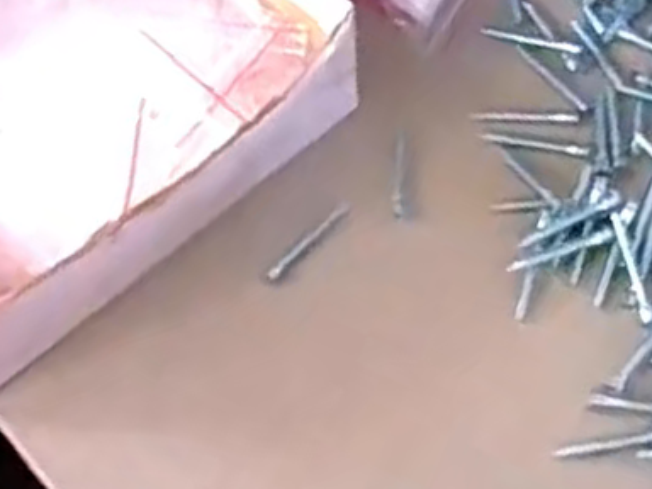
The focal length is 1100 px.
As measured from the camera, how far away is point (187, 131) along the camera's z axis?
47.3 centimetres

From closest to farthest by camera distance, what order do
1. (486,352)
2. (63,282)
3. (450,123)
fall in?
(63,282) → (486,352) → (450,123)

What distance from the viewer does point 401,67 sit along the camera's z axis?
20.27 inches

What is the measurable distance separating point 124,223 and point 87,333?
0.199 feet

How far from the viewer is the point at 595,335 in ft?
1.461

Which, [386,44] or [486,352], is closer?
[486,352]

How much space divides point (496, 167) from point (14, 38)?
224 mm

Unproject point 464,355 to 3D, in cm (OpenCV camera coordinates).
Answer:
(5.6, 4.5, 44.8)

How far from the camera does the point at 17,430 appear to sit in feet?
1.400

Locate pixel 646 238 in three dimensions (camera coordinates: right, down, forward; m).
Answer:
(0.134, -0.002, 0.461)

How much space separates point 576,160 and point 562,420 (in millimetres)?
120

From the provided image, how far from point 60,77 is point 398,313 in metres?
0.181

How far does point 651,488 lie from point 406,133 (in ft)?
0.604

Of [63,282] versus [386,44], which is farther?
[386,44]

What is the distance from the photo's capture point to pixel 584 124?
49.8cm

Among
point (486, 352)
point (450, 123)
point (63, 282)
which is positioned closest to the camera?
point (63, 282)

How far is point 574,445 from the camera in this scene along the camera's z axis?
16.67 inches

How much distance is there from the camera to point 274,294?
0.459 metres

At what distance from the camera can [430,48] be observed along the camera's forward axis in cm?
52.2

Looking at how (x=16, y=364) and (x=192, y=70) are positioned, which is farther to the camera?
(x=192, y=70)

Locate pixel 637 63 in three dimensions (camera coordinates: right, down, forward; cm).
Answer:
(14.5, -8.4, 51.5)

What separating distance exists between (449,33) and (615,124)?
91 mm

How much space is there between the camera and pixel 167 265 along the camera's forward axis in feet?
1.504
